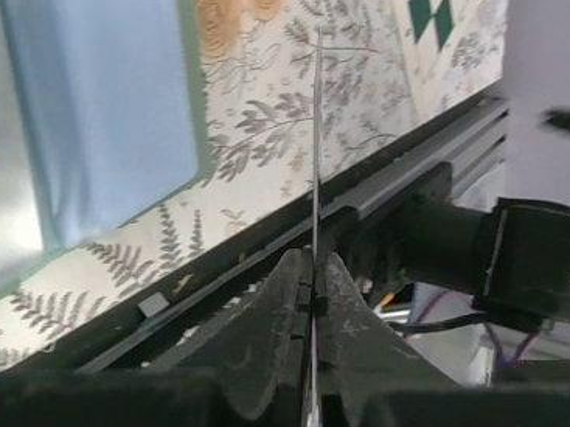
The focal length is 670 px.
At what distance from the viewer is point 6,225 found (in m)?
0.211

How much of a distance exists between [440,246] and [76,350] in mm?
288

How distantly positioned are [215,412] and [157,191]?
22.9 centimetres

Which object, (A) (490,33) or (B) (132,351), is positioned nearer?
(B) (132,351)

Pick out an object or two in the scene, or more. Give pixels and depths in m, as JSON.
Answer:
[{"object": "card", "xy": [316, 154], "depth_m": 0.388}]

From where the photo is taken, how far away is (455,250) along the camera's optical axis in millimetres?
470

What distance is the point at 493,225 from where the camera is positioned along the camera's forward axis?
460 millimetres

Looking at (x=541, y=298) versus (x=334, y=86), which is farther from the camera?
(x=541, y=298)

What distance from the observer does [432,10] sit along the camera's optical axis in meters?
0.497

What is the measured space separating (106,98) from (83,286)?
0.236 ft

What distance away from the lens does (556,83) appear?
2.326 ft

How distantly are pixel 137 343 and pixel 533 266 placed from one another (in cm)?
26.2

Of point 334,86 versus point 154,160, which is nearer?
point 154,160

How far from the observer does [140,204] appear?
10.04 inches

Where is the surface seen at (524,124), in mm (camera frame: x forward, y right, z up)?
(746, 274, 102)

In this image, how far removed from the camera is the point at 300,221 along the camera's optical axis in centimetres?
39.6

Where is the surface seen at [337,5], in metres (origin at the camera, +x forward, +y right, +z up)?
(0.375, 0.031, 0.119)

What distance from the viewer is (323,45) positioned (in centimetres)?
37.1
